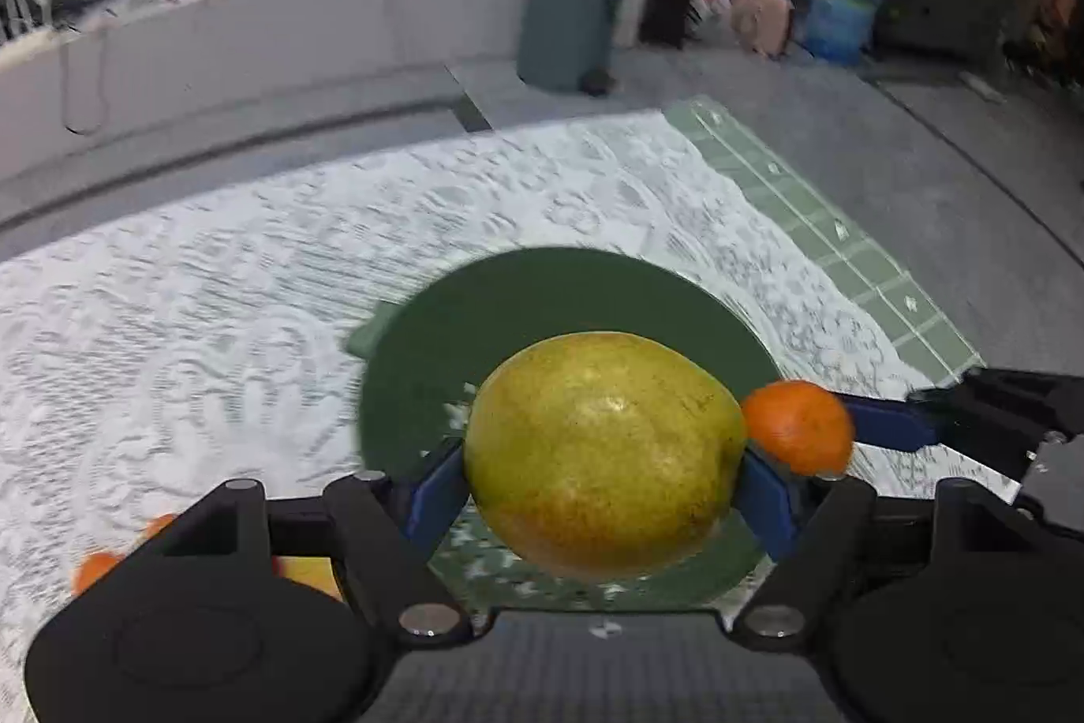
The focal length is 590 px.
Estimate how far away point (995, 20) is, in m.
2.542
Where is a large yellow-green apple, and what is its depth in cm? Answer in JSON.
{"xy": [603, 449], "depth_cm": 11.7}
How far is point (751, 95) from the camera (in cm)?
170.5
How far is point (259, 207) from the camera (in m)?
0.407
